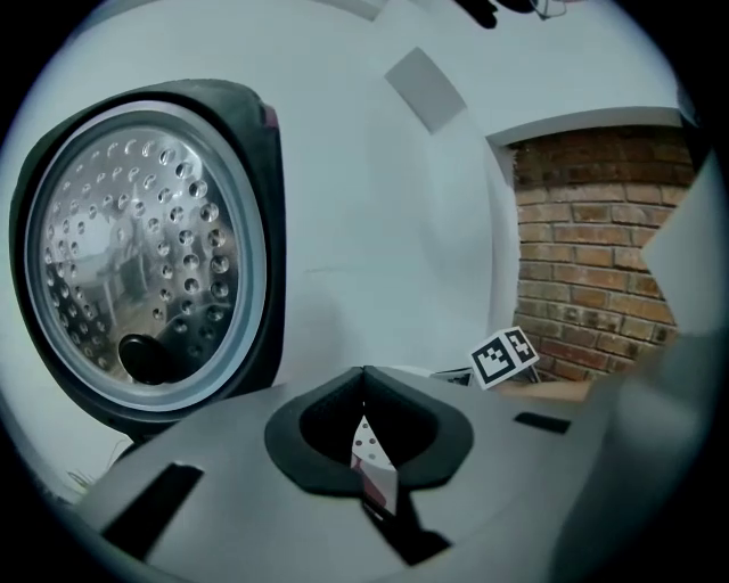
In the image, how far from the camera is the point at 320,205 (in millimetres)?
293

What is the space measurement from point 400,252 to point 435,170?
0.298m

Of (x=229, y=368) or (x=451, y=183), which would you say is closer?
(x=229, y=368)

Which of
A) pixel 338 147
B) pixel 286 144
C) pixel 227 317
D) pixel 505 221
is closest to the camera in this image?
pixel 227 317

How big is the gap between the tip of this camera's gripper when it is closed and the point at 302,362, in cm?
25.7

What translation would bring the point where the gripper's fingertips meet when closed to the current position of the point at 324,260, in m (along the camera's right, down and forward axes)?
(-0.080, -0.105, 0.202)

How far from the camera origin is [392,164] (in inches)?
14.16

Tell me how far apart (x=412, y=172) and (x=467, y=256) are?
268 millimetres

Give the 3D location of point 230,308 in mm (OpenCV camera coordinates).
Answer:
(-93, 14, 103)

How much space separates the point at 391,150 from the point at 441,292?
1.357 feet

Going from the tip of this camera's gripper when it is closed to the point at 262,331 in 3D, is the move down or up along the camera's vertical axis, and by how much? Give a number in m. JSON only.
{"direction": "up", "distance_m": 0.022}

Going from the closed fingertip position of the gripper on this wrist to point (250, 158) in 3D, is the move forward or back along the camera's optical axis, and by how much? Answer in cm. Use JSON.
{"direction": "back", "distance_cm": 3.1}

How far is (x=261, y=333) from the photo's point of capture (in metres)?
0.108

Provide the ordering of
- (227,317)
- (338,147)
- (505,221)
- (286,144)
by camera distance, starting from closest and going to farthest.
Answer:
(227,317), (286,144), (338,147), (505,221)

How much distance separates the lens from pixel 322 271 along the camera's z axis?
0.314 m

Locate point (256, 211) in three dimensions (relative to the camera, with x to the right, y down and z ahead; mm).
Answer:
(-66, -48, 93)

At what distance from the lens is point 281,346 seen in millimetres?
116

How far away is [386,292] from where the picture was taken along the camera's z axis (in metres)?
0.397

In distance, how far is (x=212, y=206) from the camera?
8.2cm

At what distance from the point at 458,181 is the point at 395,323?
0.424m

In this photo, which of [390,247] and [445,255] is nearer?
[390,247]

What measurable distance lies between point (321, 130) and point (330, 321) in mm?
389

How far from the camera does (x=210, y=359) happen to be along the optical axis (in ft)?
0.325

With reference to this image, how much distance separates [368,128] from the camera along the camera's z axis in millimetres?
314

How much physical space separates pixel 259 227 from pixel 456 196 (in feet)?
1.627

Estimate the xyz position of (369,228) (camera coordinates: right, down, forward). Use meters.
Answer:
(0.014, -0.126, 0.352)

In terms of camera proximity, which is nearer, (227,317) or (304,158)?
(227,317)
